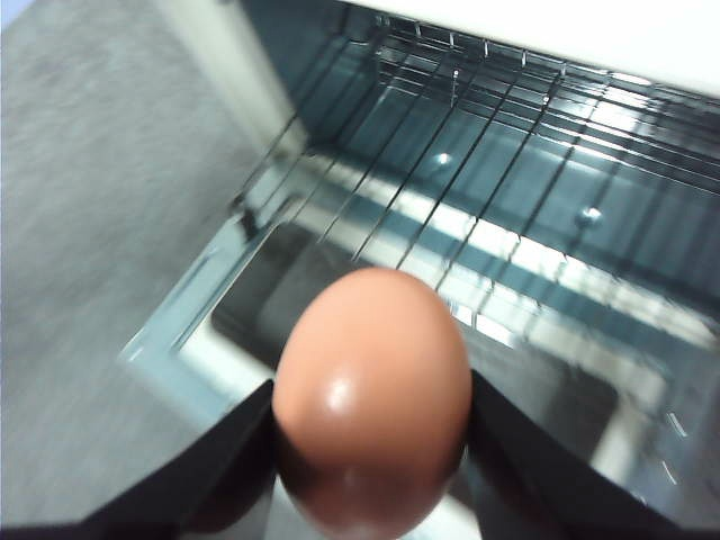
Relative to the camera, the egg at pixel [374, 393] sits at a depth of 91 mm.
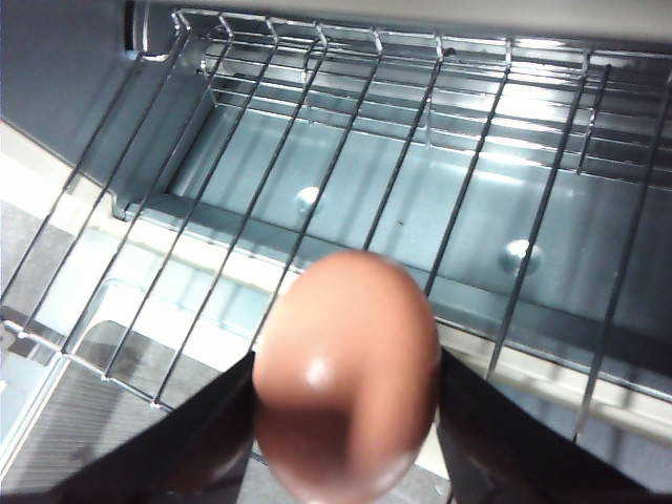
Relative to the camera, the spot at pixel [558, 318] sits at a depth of 170 mm.
